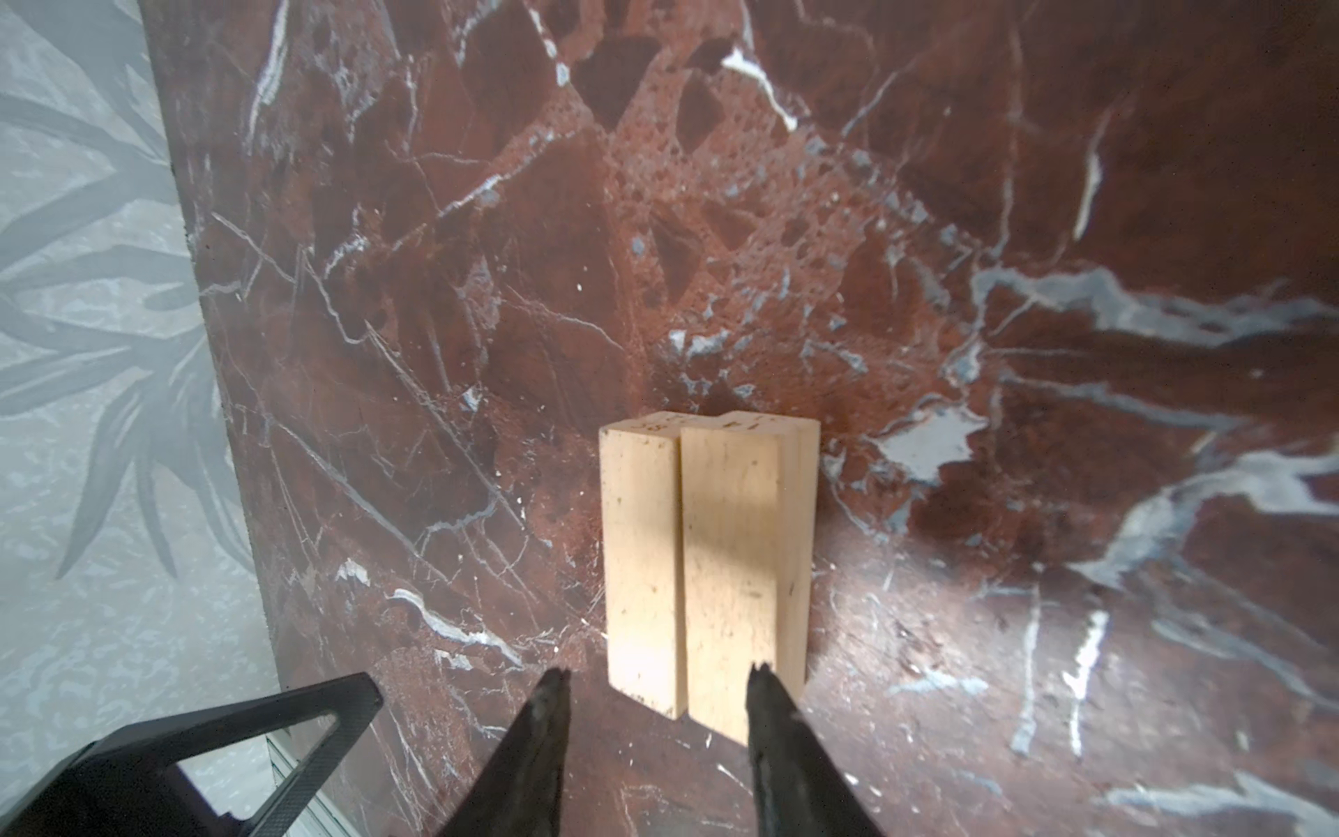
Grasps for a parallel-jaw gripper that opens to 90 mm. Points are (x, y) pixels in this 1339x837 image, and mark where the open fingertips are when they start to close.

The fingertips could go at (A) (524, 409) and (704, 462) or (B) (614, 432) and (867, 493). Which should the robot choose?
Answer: B

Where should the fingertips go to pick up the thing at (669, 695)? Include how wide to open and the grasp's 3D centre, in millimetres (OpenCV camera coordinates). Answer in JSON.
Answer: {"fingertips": [[635, 404], [768, 697]], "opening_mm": 90, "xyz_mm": [14, 35, 143]}

